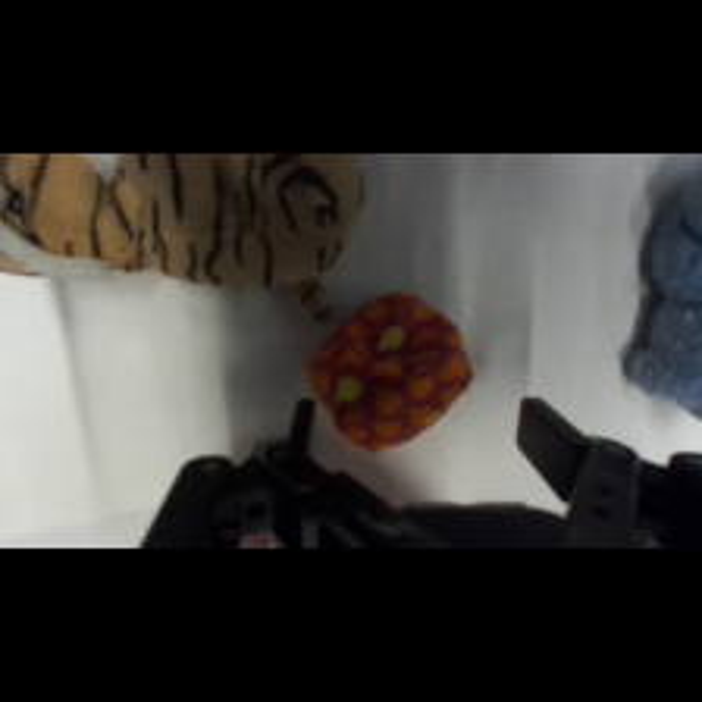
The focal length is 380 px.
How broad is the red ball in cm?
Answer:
~6.7 cm.
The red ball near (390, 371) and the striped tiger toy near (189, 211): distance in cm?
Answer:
~9.0 cm.
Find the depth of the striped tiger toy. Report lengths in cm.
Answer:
~12.0 cm.
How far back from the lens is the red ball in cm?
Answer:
~15.1 cm.
